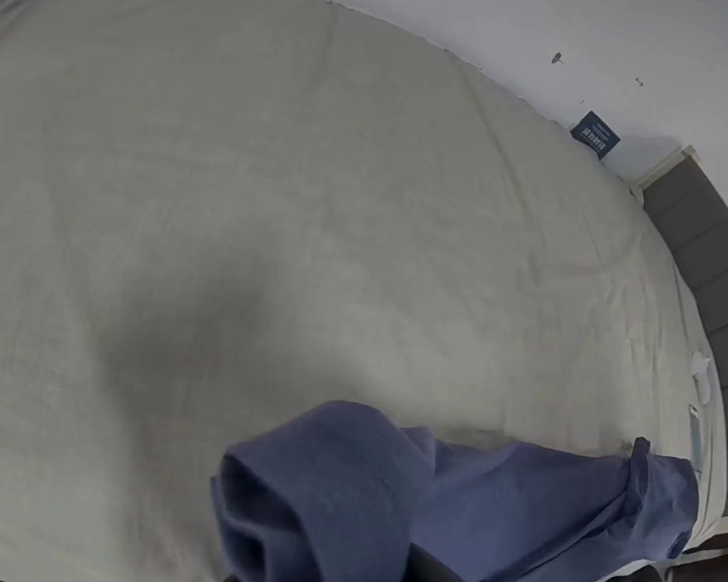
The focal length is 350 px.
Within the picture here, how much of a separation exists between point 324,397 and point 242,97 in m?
0.328

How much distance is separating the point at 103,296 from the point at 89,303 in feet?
0.037

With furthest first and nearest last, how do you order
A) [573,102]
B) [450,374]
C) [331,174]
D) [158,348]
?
[573,102] → [331,174] → [450,374] → [158,348]

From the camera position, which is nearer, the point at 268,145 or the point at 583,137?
the point at 268,145

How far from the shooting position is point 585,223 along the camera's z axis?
0.585 metres

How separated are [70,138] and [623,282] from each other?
32.38 inches

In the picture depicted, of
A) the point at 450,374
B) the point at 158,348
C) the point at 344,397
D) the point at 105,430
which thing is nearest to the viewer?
the point at 105,430

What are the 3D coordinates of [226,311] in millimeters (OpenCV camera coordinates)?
(-92, 12, 225)

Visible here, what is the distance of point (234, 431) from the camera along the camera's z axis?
192 mm

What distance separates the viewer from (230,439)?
189mm

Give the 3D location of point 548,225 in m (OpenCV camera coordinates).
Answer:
(0.277, -0.109, 0.491)

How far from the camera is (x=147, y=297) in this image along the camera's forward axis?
0.206 m

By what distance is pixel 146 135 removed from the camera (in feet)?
0.880

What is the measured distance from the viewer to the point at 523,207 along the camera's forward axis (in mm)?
477

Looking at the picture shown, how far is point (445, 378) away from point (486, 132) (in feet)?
1.590

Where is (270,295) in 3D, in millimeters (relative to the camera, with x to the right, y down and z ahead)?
(-66, 2, 244)

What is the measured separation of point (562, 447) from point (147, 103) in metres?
0.550

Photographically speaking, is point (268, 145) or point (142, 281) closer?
point (142, 281)

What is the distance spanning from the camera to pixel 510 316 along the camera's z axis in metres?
0.348

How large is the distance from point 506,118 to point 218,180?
65.5 centimetres

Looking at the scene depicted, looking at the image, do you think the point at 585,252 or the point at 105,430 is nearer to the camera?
the point at 105,430

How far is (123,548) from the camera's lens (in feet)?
0.431

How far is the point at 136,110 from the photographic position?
279mm
